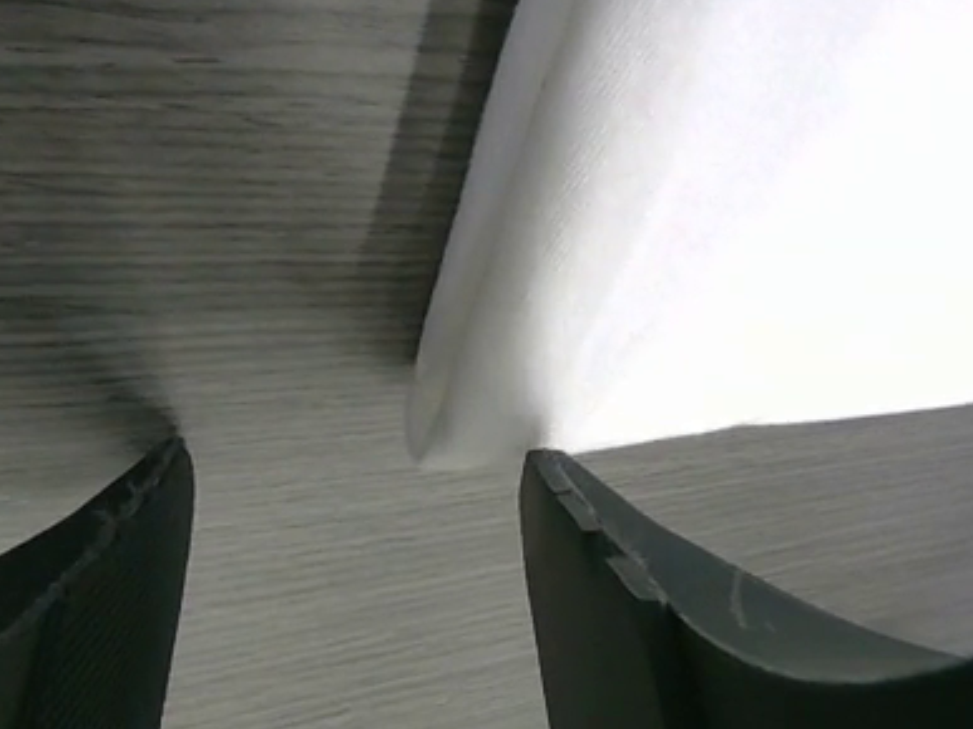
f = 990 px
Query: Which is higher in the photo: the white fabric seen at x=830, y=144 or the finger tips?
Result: The white fabric seen at x=830, y=144.
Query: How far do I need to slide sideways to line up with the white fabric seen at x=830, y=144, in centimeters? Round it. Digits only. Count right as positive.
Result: 7
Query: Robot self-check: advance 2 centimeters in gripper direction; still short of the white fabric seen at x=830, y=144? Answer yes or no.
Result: Yes.
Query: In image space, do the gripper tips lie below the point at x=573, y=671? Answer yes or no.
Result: No.
